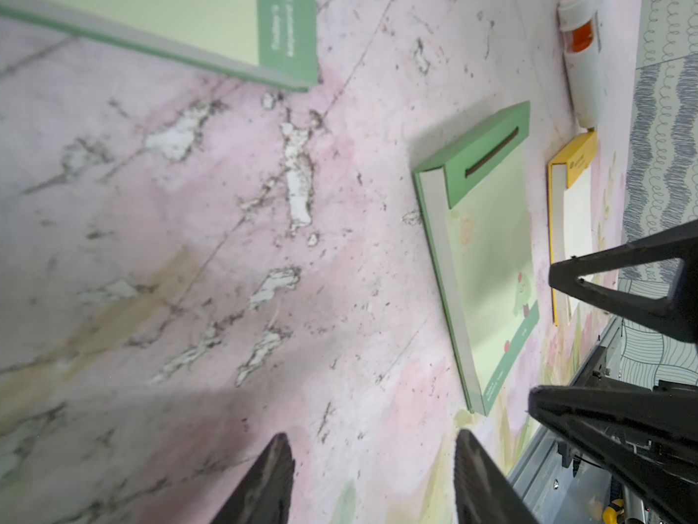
Which one is less deep in the scene, the point at (371, 494) or the point at (297, 312)?
[A] the point at (371, 494) [B] the point at (297, 312)
Answer:
[B] the point at (297, 312)
Which one is less deep in the scene, the point at (411, 432) or the point at (320, 441)?
[A] the point at (320, 441) [B] the point at (411, 432)
Answer:
[A] the point at (320, 441)
Which one is less deep in the scene, the point at (388, 246) or the point at (511, 255)?
[A] the point at (511, 255) [B] the point at (388, 246)
Answer:
[B] the point at (388, 246)
Tell me how far into the scene the point at (283, 151) sits, measured from the camera.
[A] 102 mm [B] 49 mm
Answer:
[A] 102 mm
Let me check the distance from the point at (371, 494) to the point at (320, 441).
[A] 45 mm [B] 29 mm
Answer:
[A] 45 mm
